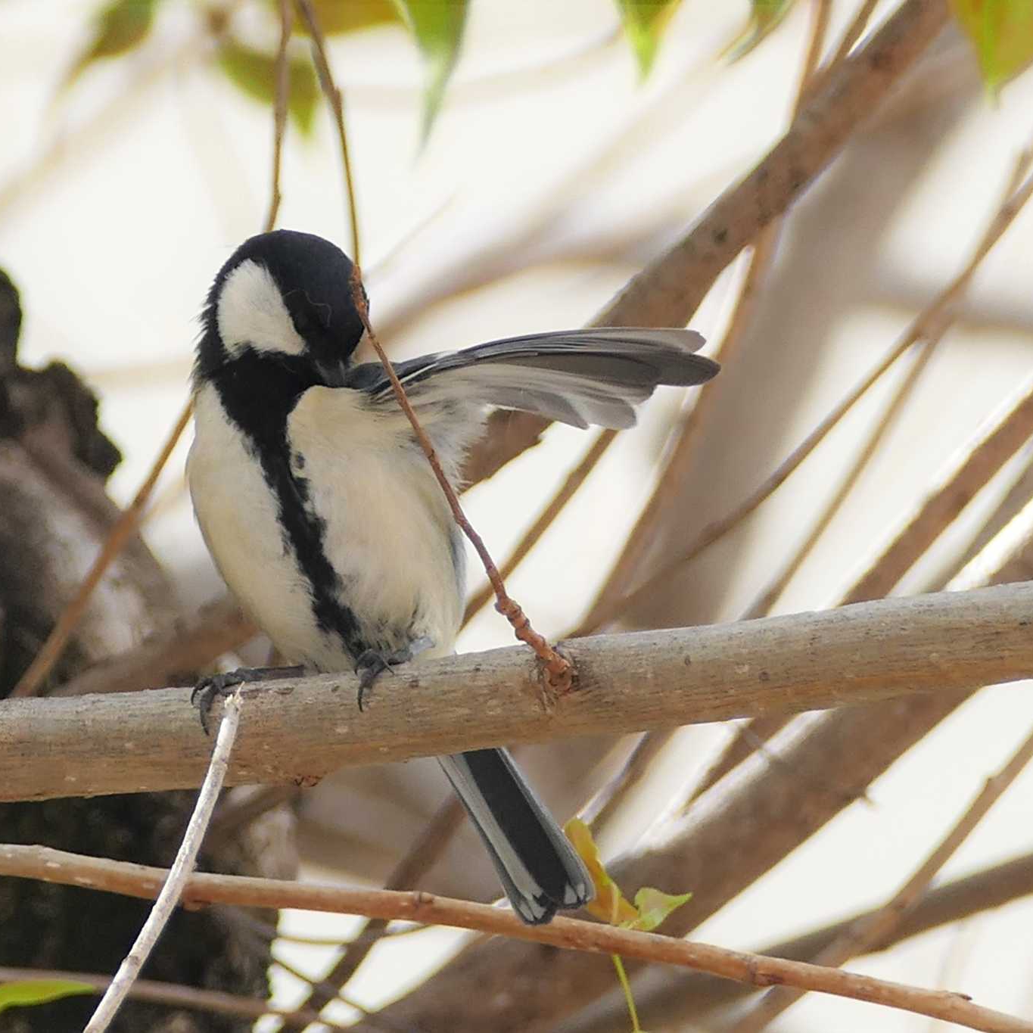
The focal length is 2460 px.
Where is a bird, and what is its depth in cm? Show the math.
Location: (378, 494)
Opposite edges: (289, 229), (531, 922)
Size in the image = sqrt((531 - 289)**2 + (922 - 229)**2) = 734 px
True size ~ 12.9 cm
Distance = focal length * true size / size in the image = 2460 * 12.9 / 734 = 43.2 cm
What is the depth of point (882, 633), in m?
0.318
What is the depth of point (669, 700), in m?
0.327
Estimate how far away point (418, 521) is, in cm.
43.7
